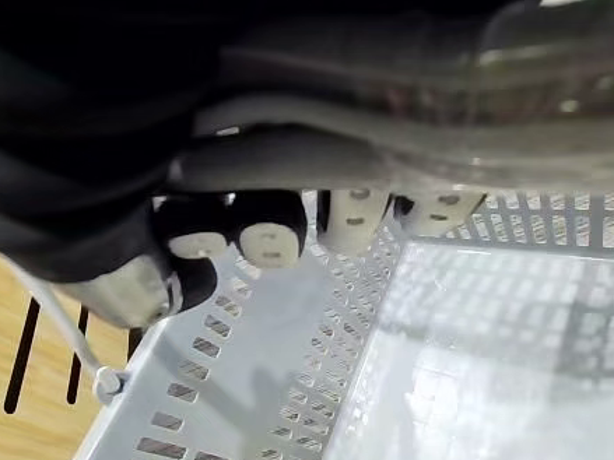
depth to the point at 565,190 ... 6 centimeters
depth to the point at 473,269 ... 33 centimeters
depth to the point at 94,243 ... 7 centimeters
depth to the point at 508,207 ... 30 centimeters
